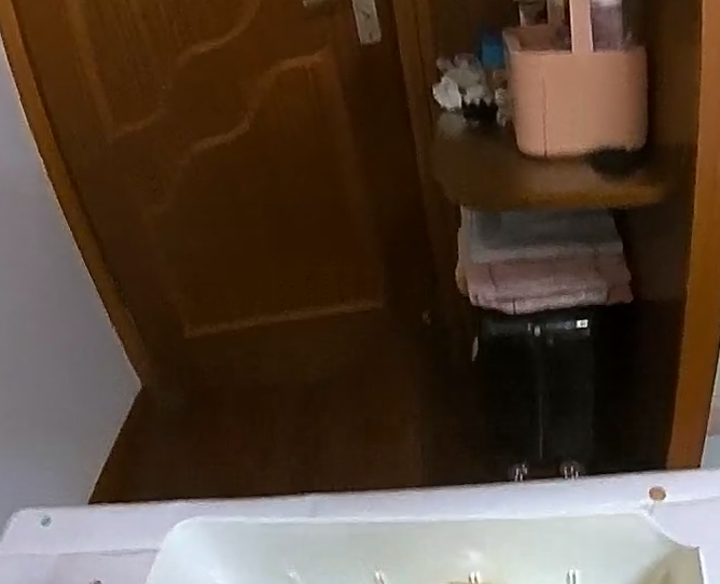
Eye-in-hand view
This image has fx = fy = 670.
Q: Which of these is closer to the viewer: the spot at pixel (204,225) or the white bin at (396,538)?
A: The white bin at (396,538).
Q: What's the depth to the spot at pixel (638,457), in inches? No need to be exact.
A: 41 inches.
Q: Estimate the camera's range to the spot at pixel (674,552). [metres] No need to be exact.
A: 0.31 metres.
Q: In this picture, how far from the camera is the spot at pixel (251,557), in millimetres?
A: 393 millimetres.
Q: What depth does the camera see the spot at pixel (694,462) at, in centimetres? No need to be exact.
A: 89 centimetres.
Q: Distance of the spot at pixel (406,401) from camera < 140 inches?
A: Yes.
